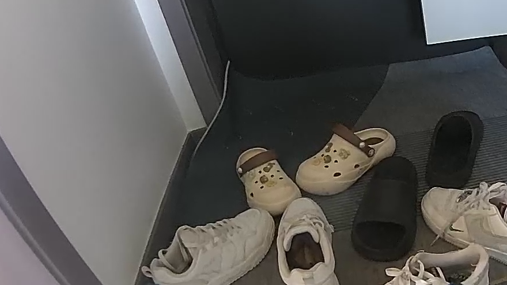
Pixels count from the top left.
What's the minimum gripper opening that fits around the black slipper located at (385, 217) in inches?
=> 4.6
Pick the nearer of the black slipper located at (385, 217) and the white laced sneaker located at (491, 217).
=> white laced sneaker
